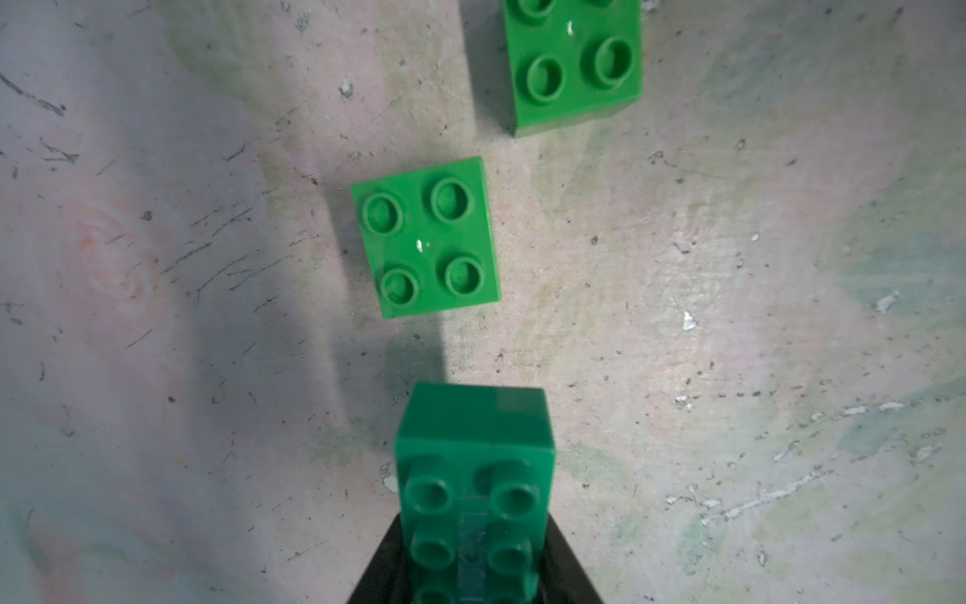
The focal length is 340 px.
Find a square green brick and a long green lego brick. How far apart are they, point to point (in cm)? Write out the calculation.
Square green brick: at (424, 212), depth ≈ 7.7 cm
Long green lego brick: at (474, 441), depth ≈ 6.7 cm
Difference in the image plane ≈ 4.7 cm
Depth difference = 7.7 - 6.7 = 1.0 cm
Straight-line distance = √(difference in the image plane² + depth difference²) = √(4.7² + 1.0²) = 4.8 cm
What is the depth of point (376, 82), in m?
0.10
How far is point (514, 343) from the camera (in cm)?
12.6
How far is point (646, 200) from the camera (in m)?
0.11
